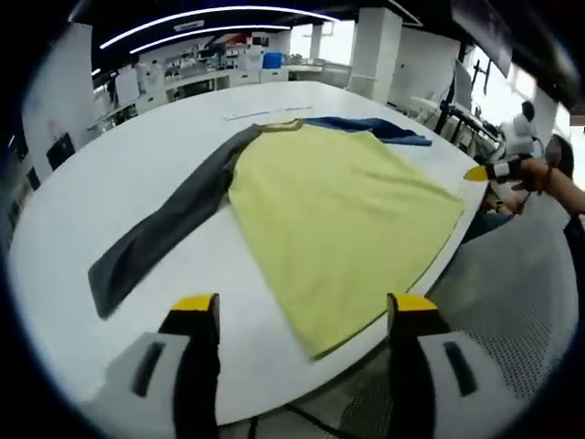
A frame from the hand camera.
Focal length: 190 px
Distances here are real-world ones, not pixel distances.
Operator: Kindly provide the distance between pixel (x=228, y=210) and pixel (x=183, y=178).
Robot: 127 mm
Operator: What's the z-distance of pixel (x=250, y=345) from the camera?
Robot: 136 mm
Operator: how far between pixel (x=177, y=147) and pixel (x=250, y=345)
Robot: 426 mm
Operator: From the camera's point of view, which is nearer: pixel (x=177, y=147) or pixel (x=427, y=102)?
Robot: Pixel (x=177, y=147)
